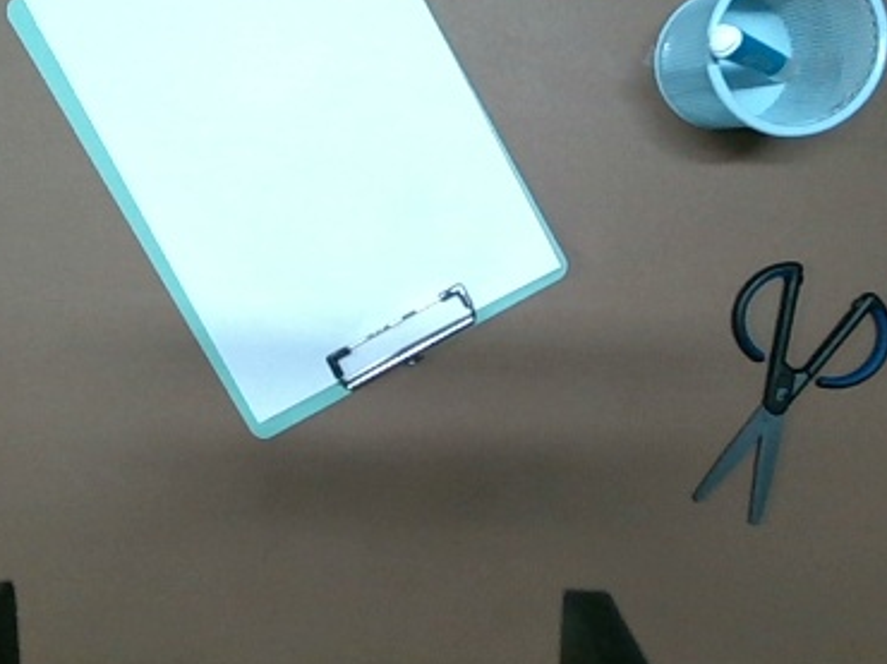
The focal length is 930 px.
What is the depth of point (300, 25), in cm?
55.1
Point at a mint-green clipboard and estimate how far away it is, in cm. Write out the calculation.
Position in the image: (243, 56)
Edges: (129, 219), (445, 43)
Size in pixels = √((445 − 129)² + (219 − 43)²) = 362 px
True size ≈ 21.8 cm
Distance = focal length × true size / size in pixels = 930 × 21.8 / 362 = 56.0 cm
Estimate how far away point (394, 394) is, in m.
0.575
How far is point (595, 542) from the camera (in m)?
0.581
